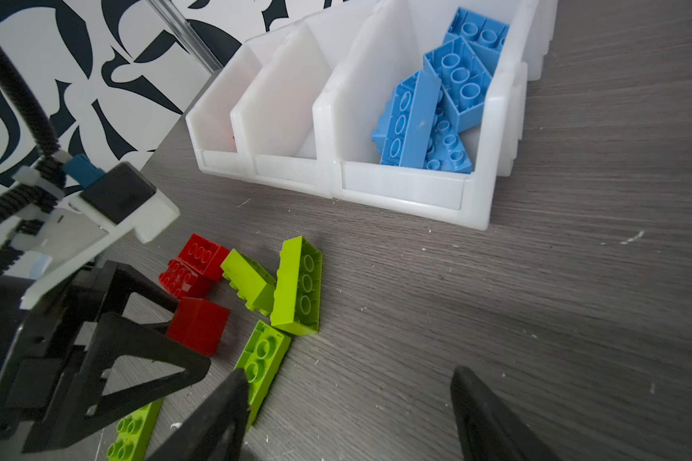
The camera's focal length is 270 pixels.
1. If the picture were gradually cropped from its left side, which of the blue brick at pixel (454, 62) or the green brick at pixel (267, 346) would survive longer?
the blue brick
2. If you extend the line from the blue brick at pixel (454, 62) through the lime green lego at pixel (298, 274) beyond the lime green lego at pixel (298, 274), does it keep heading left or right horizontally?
left
